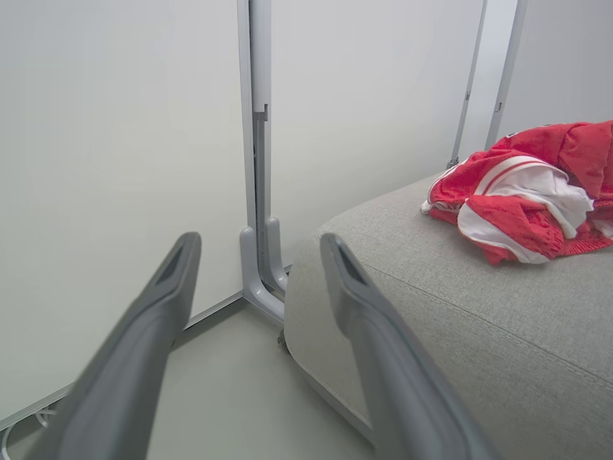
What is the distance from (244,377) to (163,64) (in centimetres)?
59.7

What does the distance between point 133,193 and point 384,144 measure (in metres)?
0.803

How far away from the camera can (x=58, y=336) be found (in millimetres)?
472

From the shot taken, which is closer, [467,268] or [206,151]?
[467,268]

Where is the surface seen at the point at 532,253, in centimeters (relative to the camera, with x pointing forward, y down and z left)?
(34.7, 2.4, -23.2)

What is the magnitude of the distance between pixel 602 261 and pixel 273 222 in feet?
1.865

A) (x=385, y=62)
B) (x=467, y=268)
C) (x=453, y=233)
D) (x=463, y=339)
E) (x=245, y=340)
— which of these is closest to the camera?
(x=463, y=339)

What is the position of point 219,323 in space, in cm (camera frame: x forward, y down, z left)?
(76.0, 23.1, 21.3)

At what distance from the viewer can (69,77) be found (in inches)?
14.66

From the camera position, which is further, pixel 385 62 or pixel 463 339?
pixel 385 62

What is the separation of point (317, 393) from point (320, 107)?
0.633 metres

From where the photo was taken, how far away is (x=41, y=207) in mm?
397

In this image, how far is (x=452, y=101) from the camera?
1311mm

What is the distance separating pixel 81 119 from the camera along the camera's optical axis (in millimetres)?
399

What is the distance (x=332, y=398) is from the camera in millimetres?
525

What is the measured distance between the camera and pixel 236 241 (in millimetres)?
704

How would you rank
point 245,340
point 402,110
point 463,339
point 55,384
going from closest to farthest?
point 463,339 < point 55,384 < point 245,340 < point 402,110

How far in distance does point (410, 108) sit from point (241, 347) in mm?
929

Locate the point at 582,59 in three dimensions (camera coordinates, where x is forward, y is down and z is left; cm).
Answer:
(104.9, -55.2, -88.8)

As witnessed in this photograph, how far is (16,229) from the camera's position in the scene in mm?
383

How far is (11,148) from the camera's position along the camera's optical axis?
0.351m

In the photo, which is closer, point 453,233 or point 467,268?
point 467,268

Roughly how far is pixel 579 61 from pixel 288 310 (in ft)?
4.115
